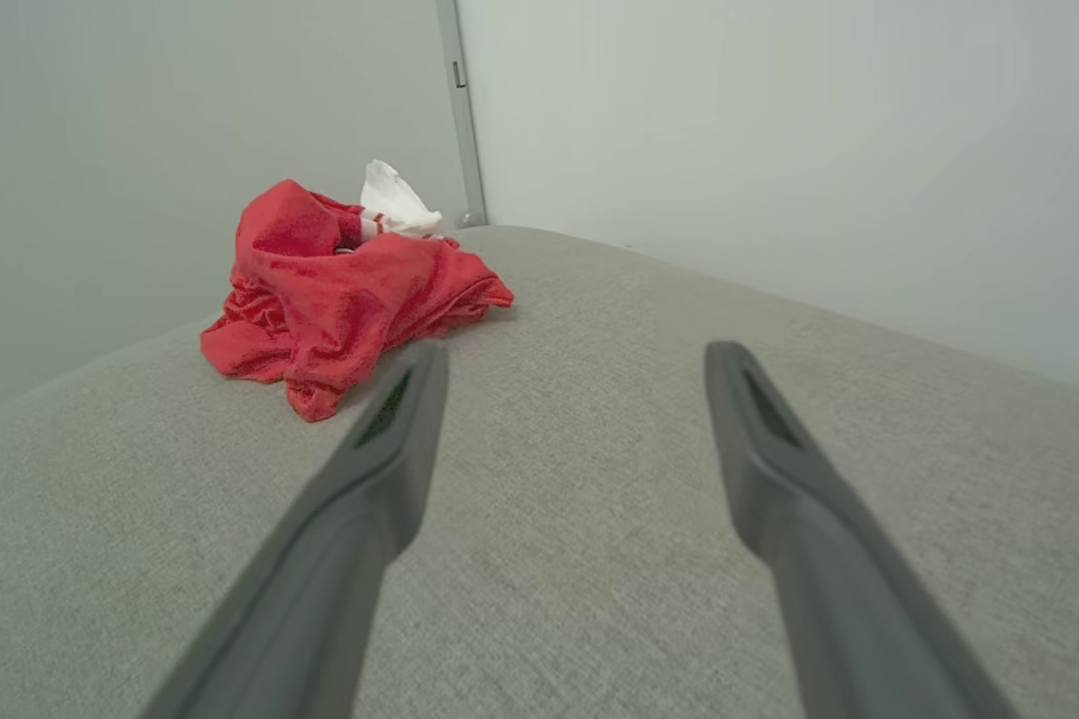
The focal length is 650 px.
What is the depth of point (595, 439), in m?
0.319
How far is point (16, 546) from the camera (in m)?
0.305
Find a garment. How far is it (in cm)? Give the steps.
Position in the image: (331, 304)
Edges: (317, 419), (385, 234)
Size in pixels = √((385 - 317)² + (419 - 234)²) = 197 px
True size ≈ 11.5 cm
Depth = focal length × true size / size in pixels = 650 × 11.5 / 197 = 37.9 cm
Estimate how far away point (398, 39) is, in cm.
85.7
